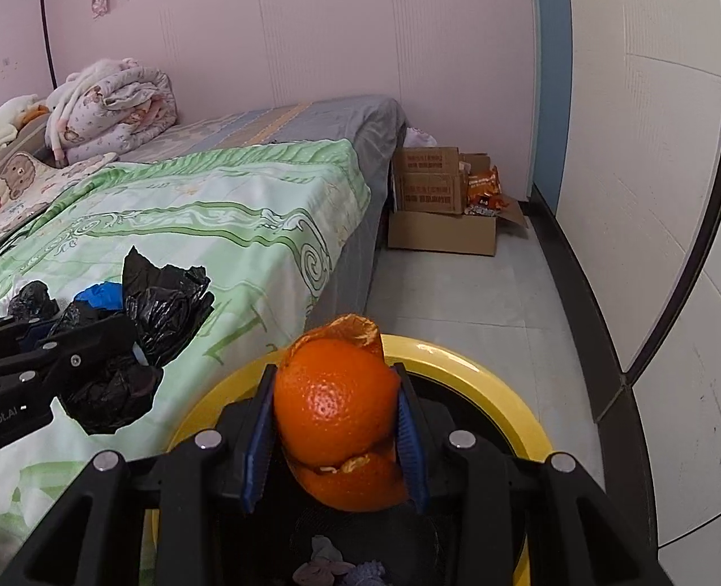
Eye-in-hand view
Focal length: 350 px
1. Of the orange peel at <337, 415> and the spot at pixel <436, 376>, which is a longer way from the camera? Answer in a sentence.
The spot at pixel <436, 376> is deeper.
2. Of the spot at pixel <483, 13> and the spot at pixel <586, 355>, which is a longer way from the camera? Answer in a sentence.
The spot at pixel <483, 13> is deeper.
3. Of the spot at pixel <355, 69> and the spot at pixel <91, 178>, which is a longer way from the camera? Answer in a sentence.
The spot at pixel <355, 69> is deeper.
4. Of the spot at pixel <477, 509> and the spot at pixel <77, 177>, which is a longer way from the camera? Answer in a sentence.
The spot at pixel <77, 177> is deeper.
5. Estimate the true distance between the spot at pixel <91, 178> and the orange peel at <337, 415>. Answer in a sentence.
I get 1218 millimeters.
